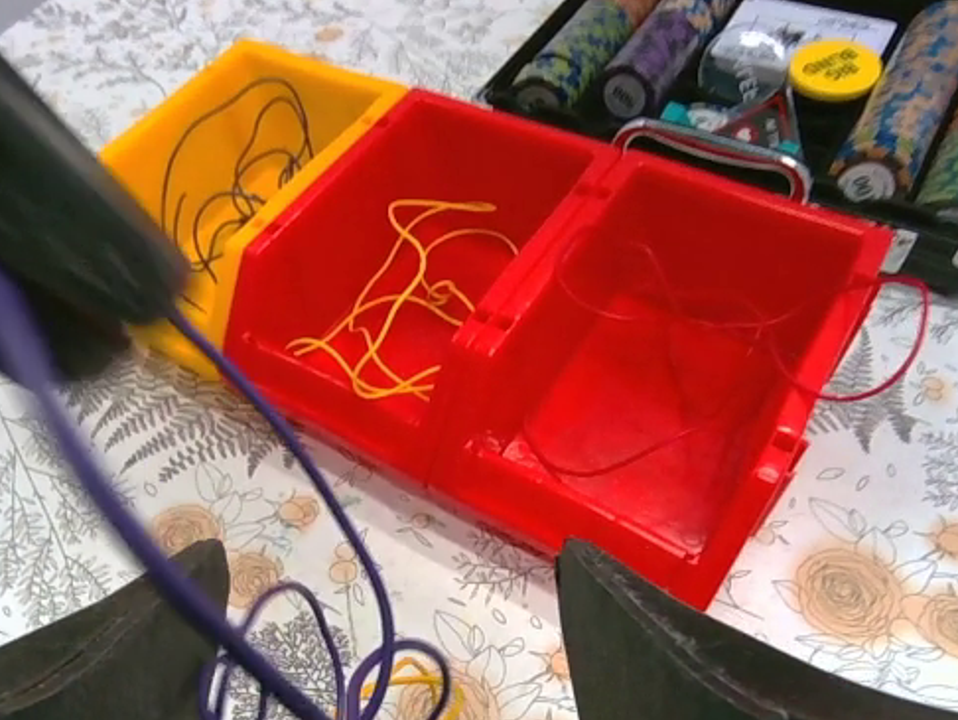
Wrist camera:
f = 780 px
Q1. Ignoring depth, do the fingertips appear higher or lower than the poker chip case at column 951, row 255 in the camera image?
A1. Lower

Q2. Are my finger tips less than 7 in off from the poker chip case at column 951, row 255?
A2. No

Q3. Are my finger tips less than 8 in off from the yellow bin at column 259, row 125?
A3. No

